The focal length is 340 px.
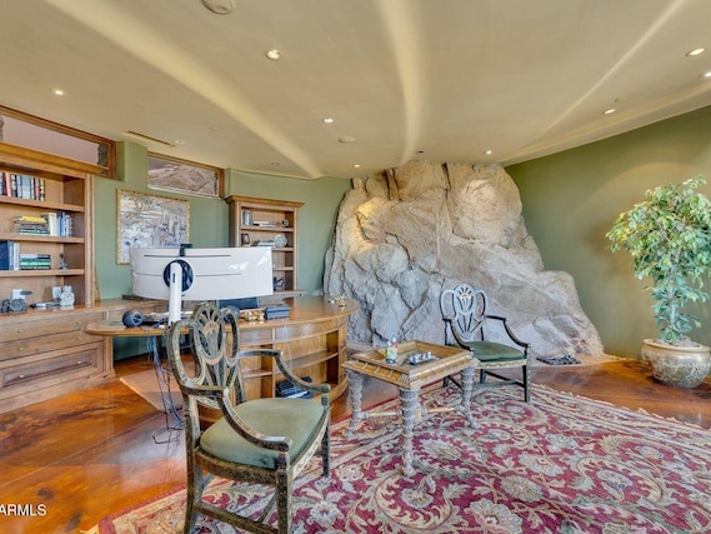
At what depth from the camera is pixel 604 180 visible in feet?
14.6

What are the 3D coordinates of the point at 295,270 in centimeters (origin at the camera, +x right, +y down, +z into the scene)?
(-96, 6, 550)

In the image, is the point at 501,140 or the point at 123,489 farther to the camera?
the point at 501,140

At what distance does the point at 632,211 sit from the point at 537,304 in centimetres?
151

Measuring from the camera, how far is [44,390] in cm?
299

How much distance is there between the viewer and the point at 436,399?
296 centimetres

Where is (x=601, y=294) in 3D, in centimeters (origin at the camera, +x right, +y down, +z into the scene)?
(326, 36, 451)

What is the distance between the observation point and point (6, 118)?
10.8 feet

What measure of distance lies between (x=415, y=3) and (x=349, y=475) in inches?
108

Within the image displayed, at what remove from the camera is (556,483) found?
6.10ft

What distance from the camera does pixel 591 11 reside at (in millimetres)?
2037

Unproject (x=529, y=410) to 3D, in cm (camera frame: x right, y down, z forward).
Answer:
(141, 116, 276)

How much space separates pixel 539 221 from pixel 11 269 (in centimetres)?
631

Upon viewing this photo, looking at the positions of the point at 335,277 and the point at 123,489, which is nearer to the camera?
the point at 123,489

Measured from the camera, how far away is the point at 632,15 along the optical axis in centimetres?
208

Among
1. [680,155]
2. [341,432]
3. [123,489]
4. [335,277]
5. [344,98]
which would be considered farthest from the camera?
[335,277]

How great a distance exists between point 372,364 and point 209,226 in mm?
3749

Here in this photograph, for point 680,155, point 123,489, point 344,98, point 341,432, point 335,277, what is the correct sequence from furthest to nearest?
point 335,277 > point 680,155 > point 344,98 > point 341,432 > point 123,489

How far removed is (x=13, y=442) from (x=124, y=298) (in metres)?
1.94

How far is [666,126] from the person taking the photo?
12.7 ft

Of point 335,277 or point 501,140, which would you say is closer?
point 501,140

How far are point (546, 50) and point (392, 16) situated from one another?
1.15 meters

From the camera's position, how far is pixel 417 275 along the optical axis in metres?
5.09
